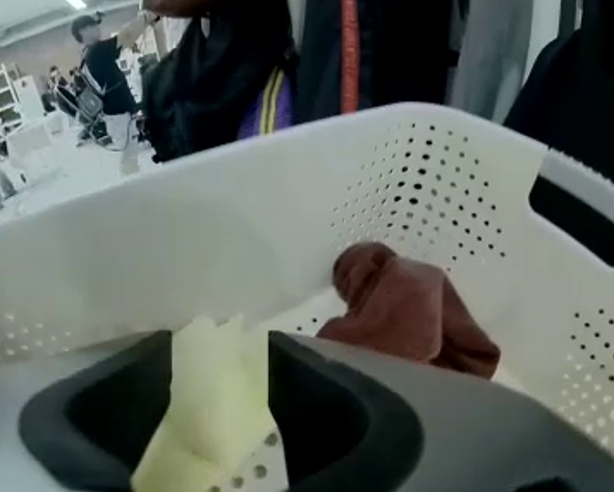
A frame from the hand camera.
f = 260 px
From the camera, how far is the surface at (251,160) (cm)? 11.2 centimetres.
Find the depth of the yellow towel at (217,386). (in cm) About 14.2 centimetres.
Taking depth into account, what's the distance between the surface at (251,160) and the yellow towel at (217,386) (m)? Just about 0.130 metres.
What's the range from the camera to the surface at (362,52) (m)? I'd estimate 0.366 metres.
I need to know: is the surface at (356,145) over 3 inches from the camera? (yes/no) yes
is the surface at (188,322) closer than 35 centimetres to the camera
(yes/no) yes
